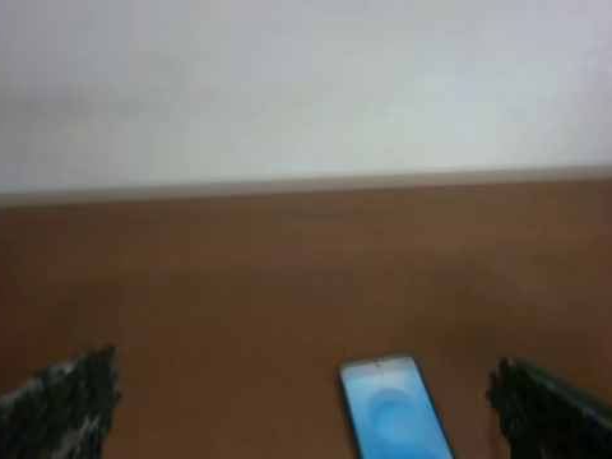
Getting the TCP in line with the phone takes 7 centimetres right and 24 centimetres down.
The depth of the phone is 35 centimetres.
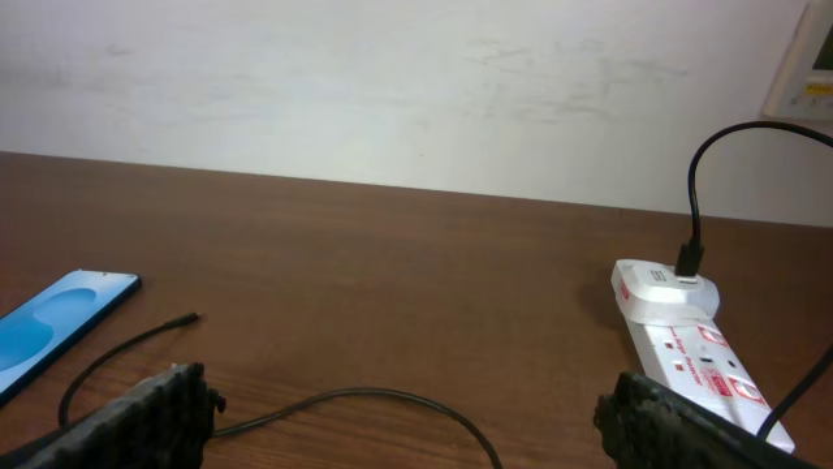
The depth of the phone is 34 centimetres.
